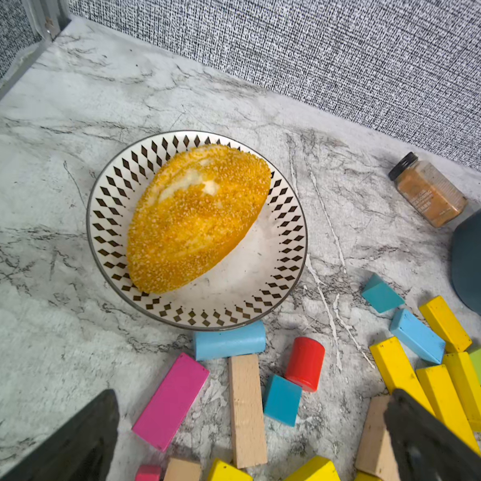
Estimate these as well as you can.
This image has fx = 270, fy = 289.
Making a two-panel strip of the pink block at (171, 400) and the plain wood bar arranged as they are in the photo, which panel goes on the left, the pink block at (171, 400) or the plain wood bar?
(a) the plain wood bar
(b) the pink block
b
Counting objects from the left edge of the photo, would the pink block at (171, 400) be counted before the plain wood bar?
(a) no
(b) yes
b
